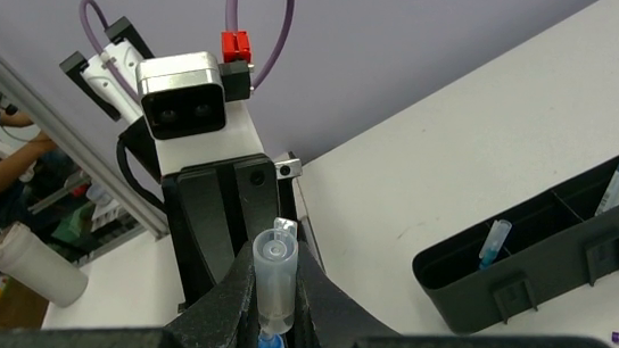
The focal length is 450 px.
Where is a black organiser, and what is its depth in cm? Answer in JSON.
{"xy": [561, 247], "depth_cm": 40.6}
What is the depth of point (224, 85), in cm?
23.6
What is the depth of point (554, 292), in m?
0.450
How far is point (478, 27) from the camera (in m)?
0.778
